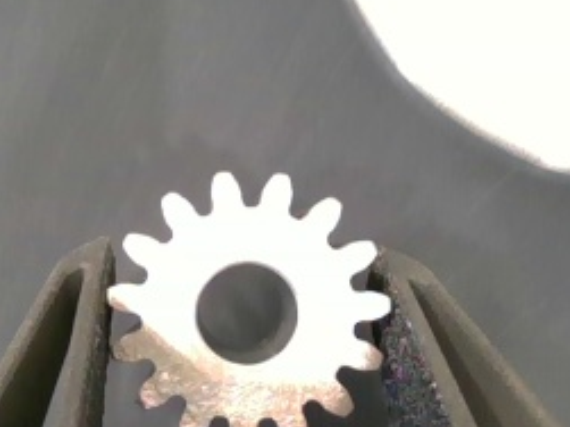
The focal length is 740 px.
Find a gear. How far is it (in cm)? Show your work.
Location: (241, 235)
Endpoints: (233, 176), (265, 419)
Size in the image = √((265 - 233)² + (419 - 176)²) = 245 px
True size ≈ 3.5 cm
Depth = focal length · true size / size in the image = 740 · 3.5 / 245 = 10.6 cm
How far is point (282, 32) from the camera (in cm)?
16.7
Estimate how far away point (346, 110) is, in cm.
16.7
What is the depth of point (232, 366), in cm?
10.7
